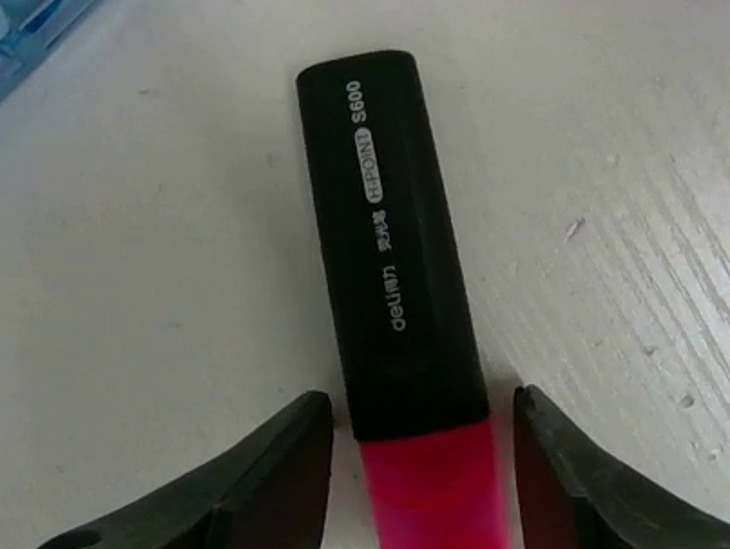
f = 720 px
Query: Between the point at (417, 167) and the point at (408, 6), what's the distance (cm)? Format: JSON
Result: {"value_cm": 3.5}
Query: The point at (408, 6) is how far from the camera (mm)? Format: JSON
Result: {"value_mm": 148}
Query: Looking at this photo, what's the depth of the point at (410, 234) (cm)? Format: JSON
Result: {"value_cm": 13.9}
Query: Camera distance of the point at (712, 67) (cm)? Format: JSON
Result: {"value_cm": 14.0}
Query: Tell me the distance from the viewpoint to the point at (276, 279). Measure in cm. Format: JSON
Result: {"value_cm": 15.5}
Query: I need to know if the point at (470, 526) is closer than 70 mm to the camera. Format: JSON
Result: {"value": false}
